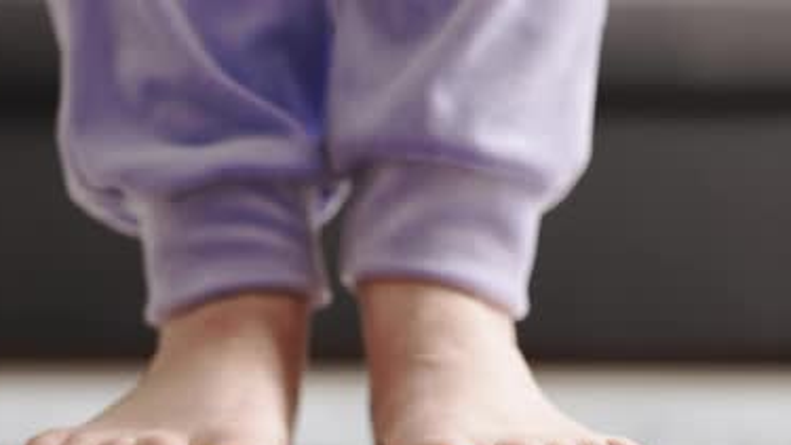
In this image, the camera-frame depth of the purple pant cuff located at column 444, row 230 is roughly 0.902 meters.
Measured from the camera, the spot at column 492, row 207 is 0.916 meters away.
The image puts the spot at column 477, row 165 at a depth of 0.900 meters.
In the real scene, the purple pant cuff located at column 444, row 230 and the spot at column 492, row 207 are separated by 0.025 meters, point to point.
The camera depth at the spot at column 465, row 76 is 0.888 meters.
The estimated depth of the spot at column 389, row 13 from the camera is 0.909 meters.
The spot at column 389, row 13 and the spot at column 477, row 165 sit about 0.067 meters from each other.
